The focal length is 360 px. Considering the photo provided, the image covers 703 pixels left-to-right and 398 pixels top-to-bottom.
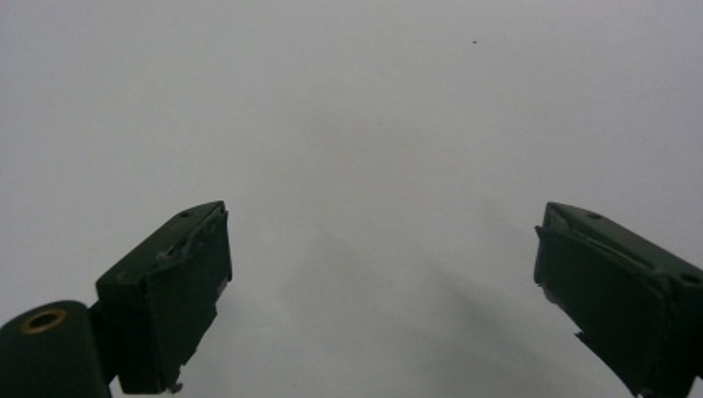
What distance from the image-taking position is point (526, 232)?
0.137 meters

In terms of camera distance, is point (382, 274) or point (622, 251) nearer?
point (622, 251)

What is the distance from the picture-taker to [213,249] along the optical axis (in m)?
0.082

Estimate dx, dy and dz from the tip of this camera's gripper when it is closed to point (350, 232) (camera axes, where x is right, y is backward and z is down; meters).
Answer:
(-0.009, -0.022, 0.006)

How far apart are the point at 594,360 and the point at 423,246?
64mm

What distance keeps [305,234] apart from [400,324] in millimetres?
46

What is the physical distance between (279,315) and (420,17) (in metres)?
0.178

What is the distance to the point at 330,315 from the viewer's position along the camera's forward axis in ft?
0.390

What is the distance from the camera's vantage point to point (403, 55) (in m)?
0.187

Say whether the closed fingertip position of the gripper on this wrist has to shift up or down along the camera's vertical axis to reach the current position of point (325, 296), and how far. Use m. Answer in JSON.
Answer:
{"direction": "down", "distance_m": 0.026}

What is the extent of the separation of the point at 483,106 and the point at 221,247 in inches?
5.37

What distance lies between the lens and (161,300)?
6.3cm

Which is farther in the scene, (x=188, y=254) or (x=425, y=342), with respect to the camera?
(x=425, y=342)

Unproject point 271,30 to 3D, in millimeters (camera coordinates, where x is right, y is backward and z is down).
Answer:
(-43, -195, -91)

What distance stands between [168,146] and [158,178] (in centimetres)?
1.6

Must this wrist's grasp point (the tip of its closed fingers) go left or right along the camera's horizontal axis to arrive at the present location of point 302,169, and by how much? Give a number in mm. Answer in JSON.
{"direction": "left", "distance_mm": 29}

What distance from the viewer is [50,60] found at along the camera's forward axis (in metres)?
0.180

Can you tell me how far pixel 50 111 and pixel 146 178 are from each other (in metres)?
0.064

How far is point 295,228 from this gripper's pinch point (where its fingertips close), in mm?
37

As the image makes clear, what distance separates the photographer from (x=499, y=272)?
0.421 feet

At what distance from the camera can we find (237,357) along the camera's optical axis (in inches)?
4.40

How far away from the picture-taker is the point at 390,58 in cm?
18.5

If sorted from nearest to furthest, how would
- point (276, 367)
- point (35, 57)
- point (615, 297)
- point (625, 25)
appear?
point (615, 297), point (276, 367), point (35, 57), point (625, 25)

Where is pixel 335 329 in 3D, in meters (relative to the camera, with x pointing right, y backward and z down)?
(-0.005, -0.117, 0.042)

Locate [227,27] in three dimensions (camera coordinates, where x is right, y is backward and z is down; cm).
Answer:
(-6.7, -19.5, -9.3)

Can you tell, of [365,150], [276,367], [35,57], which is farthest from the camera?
[35,57]
